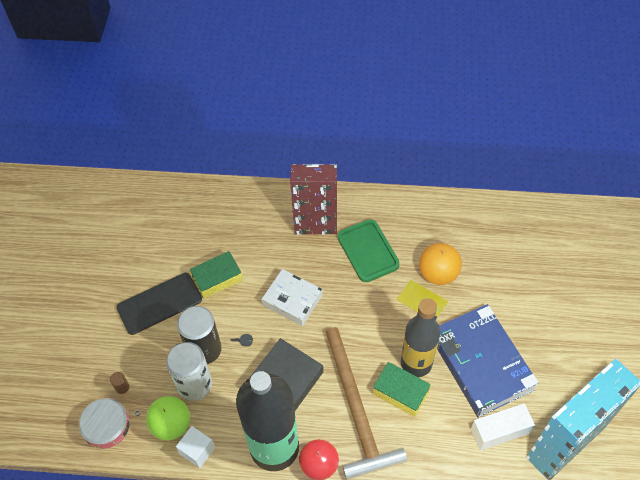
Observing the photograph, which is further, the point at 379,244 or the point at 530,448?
the point at 379,244

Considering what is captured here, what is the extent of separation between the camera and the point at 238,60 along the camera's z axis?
312.9 centimetres

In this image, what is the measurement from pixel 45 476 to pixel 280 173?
121.1 cm

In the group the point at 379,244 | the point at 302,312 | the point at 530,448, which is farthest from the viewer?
the point at 379,244

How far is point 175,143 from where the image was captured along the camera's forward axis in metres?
2.929

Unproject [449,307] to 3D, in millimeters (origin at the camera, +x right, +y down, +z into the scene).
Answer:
(251, 131, 1615)

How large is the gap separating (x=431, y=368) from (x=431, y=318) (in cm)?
20.8

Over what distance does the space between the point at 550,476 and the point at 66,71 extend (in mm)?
2399

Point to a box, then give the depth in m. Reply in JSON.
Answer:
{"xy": [292, 297], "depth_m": 1.599}

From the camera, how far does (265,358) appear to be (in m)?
1.527

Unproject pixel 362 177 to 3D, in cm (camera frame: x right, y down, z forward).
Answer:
(14.5, -21.3, 283.8)

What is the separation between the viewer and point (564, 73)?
3.064 meters

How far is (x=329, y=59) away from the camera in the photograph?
312.3 cm

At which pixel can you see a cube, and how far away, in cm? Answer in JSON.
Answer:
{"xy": [195, 447], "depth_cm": 143.4}

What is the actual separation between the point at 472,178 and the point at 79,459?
1.755 meters

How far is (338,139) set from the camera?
2.925 meters

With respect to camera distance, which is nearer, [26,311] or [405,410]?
[405,410]

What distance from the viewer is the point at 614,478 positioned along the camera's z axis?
4.716 feet

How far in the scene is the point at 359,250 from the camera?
1682 millimetres
